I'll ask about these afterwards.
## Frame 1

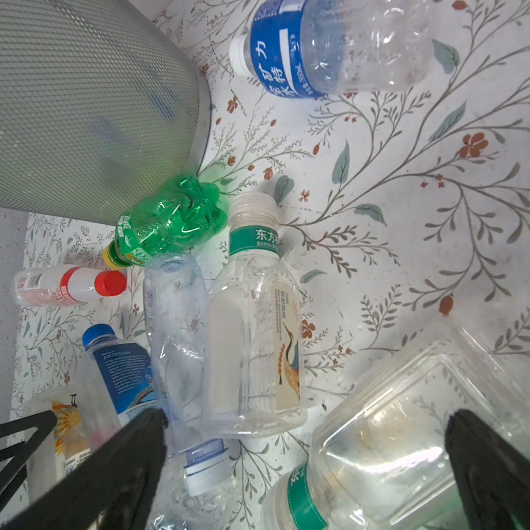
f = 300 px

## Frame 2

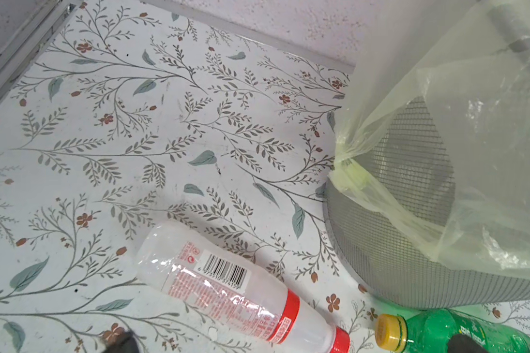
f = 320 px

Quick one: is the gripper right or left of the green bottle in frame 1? right
